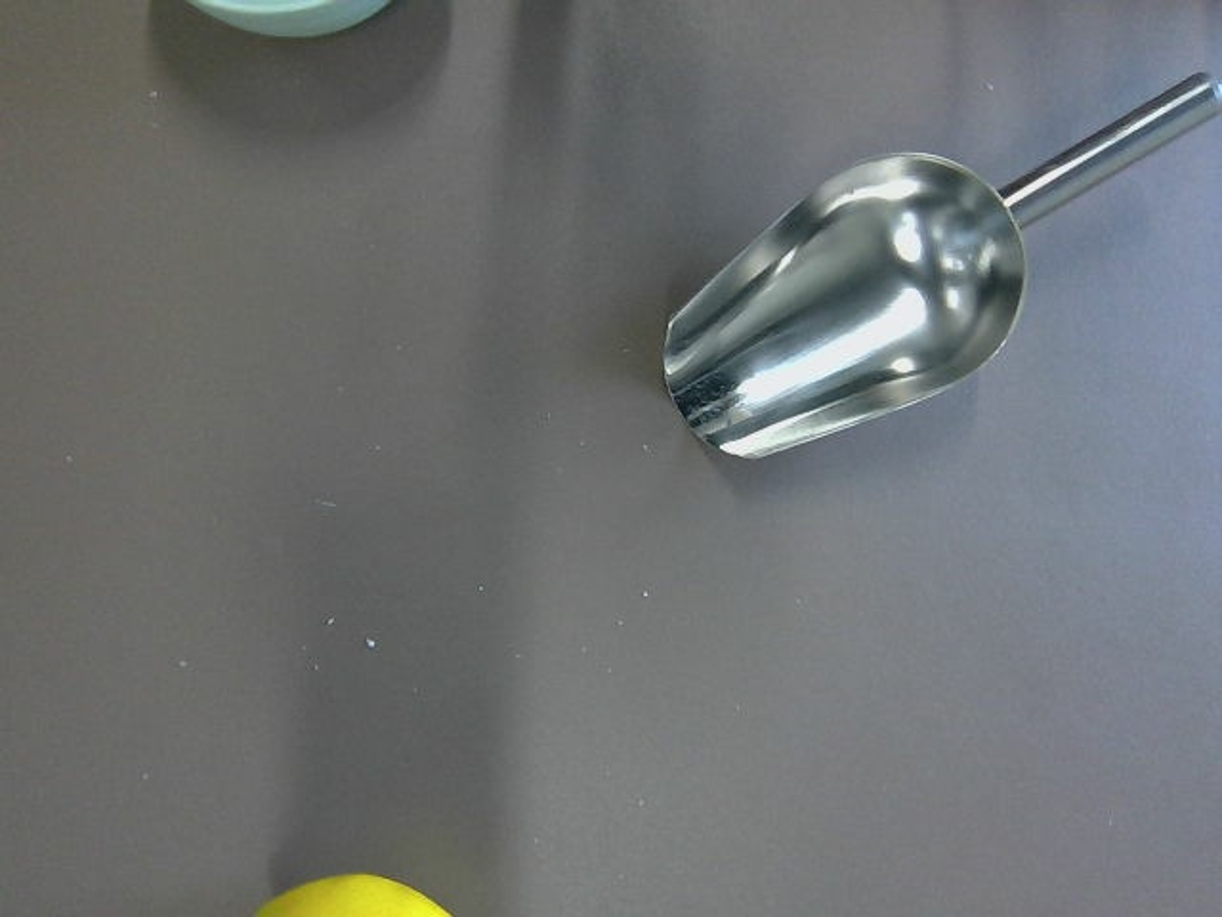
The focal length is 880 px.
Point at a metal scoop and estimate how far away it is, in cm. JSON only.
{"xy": [881, 291], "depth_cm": 35.5}
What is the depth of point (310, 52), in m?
0.391
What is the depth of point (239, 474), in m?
0.377
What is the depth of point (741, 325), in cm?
36.2
